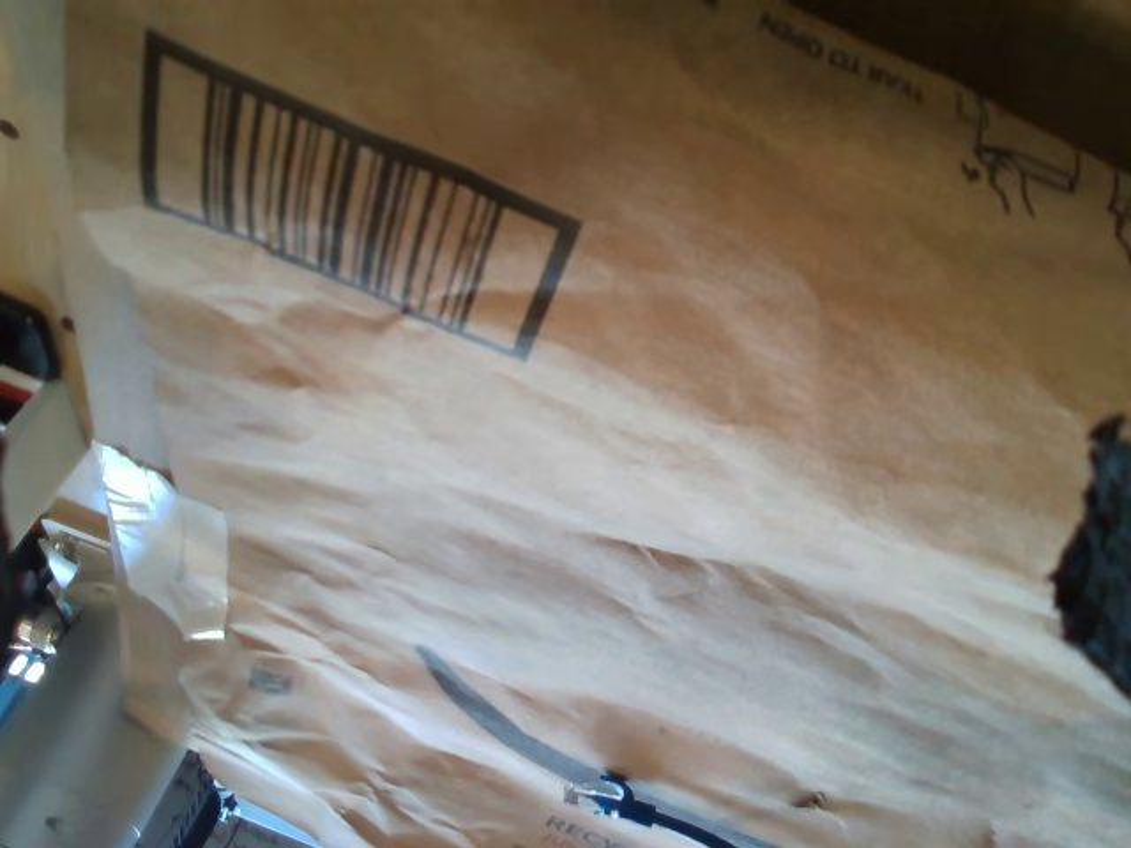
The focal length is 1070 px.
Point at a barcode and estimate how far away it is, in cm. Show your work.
Position in the image: (356, 196)
Edge pixels: (142, 114), (554, 296)
Size in the image = sqrt((554 - 142)**2 + (296 - 114)**2) = 450 px
Real size ~ 7.1 cm
Depth = focal length * real size / size in the image = 1070 * 7.1 / 450 = 16.9 cm
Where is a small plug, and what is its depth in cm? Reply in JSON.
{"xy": [610, 797], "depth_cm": 44.2}
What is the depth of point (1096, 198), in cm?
16.1
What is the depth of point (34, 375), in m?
0.453
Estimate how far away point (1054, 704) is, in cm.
28.7
